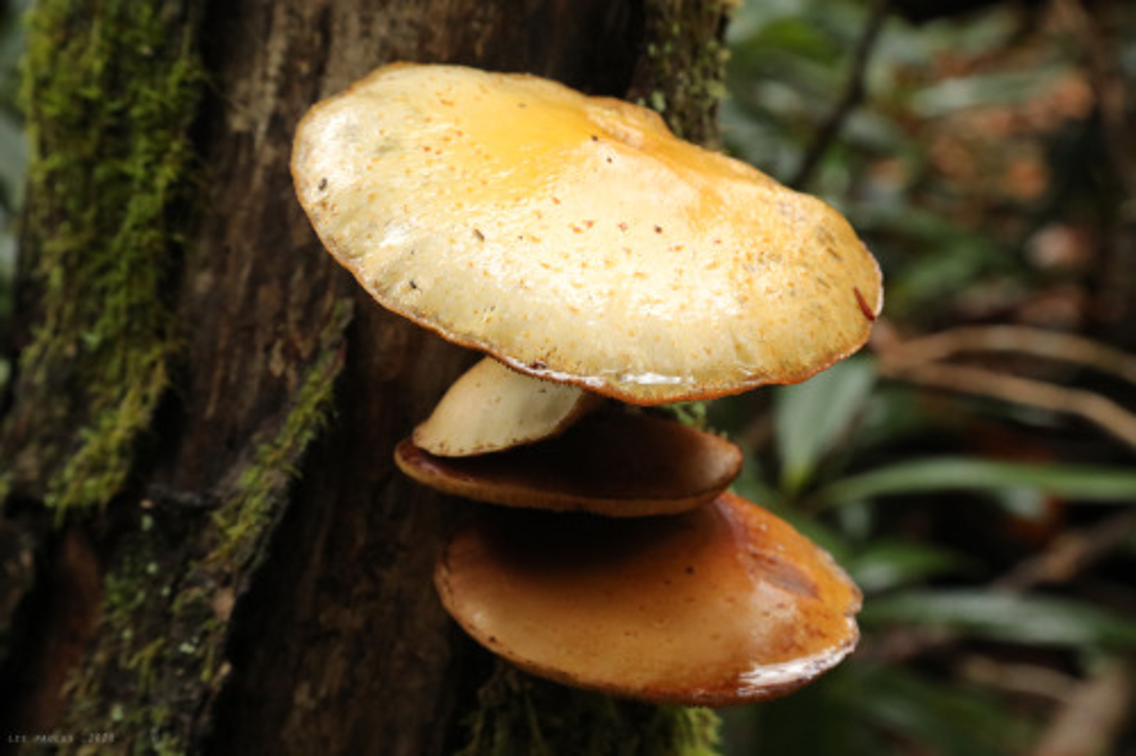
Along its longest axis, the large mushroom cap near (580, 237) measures 8.5 centimetres.
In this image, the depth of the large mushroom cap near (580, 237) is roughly 18.6 centimetres.
